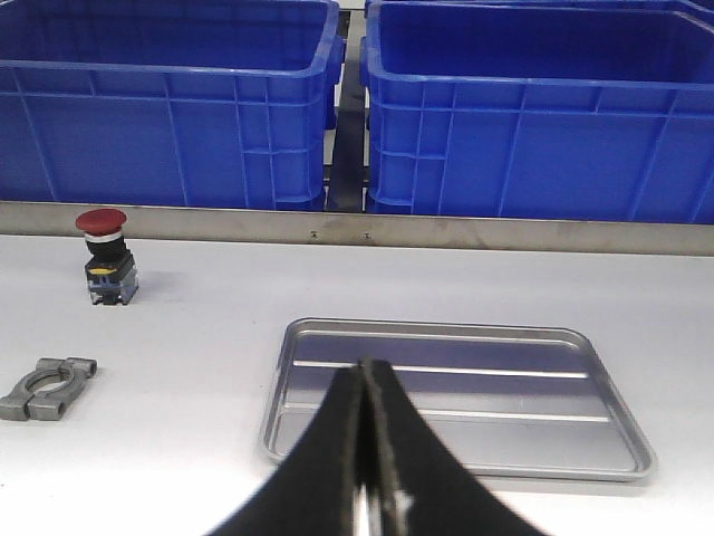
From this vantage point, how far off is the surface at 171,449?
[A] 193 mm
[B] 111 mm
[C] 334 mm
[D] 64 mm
C
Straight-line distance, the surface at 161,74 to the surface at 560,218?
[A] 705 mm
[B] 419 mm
B
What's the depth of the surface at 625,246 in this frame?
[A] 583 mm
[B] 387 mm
A
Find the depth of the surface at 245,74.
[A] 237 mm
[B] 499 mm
B
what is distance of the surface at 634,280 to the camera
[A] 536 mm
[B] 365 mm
A
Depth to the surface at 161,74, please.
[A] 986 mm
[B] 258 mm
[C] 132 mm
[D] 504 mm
D
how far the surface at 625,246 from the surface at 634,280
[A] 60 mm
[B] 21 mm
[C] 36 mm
A
